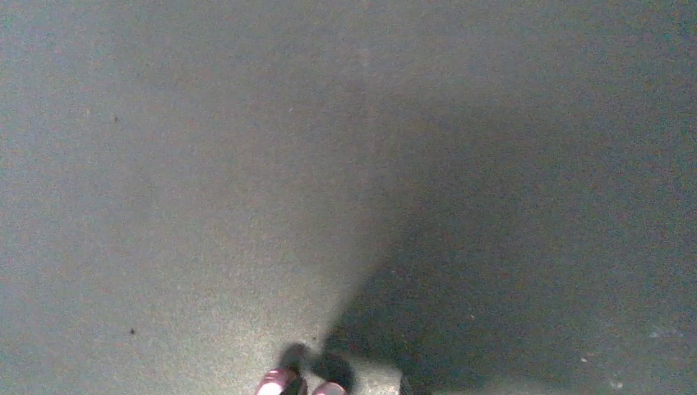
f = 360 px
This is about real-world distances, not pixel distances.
distance between point (574, 195) and point (325, 128):
7.5 cm
point (373, 247) observed depth:
11.2 cm
estimated depth of point (636, 139):
9.4 cm
farther from viewpoint point (54, 97) vs point (323, 99):
Point (54, 97)
